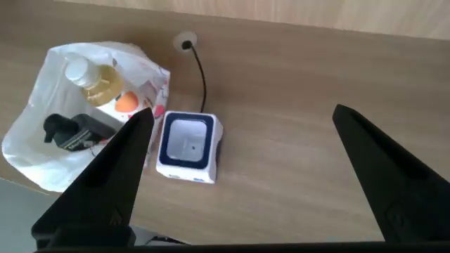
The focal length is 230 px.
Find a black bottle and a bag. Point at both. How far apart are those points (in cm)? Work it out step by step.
Black bottle: at (77, 133), depth: about 36.6 cm
Bag: at (50, 165), depth: about 36.4 cm
Difference in the image plane: about 6.7 cm
Depth difference = 36.6 - 36.4 = 0.2 cm
Total distance = sqrt(difference in the image plane^2 + depth difference^2) = sqrt(6.7^2 + 0.2^2) = 6.7 cm
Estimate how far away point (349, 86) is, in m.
0.436
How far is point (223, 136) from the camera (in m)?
0.435
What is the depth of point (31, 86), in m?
0.540
